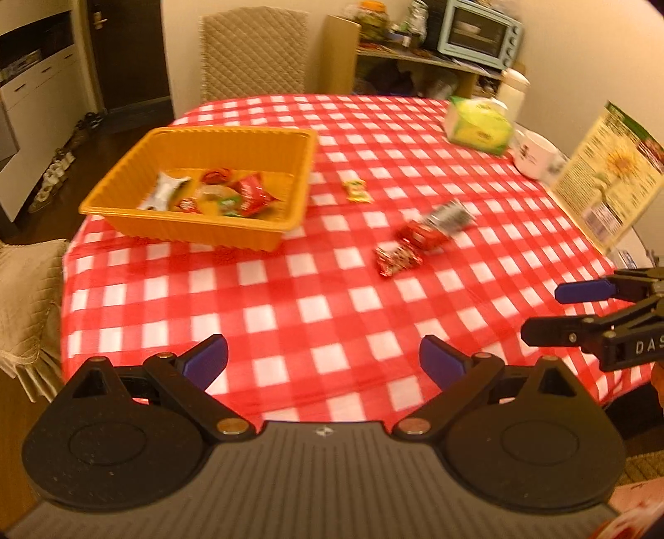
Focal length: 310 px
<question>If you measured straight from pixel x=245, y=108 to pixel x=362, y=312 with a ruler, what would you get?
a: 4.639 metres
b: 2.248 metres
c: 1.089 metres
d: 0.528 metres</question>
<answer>d</answer>
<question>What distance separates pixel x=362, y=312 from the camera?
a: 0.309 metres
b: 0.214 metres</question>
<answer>a</answer>
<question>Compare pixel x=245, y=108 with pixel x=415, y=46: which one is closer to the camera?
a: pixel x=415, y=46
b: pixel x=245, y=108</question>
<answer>b</answer>
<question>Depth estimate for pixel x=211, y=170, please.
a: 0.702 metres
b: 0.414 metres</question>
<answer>b</answer>
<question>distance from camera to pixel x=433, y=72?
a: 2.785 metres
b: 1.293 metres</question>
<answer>b</answer>
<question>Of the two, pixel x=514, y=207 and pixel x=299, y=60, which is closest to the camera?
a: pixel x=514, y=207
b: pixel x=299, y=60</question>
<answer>a</answer>
